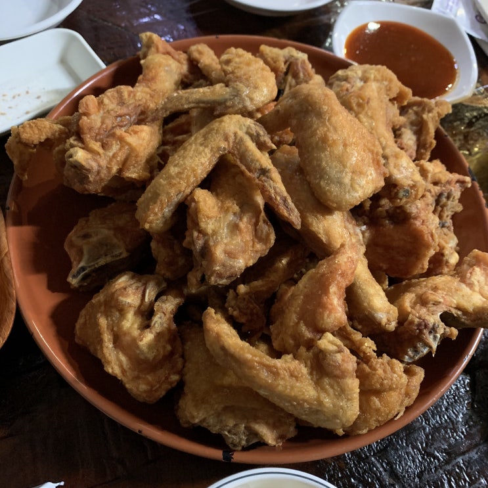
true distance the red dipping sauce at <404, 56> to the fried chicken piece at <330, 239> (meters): 0.234
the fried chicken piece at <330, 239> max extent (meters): 0.105
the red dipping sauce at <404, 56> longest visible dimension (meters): 0.085
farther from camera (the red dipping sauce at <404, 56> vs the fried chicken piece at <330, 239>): red dipping sauce
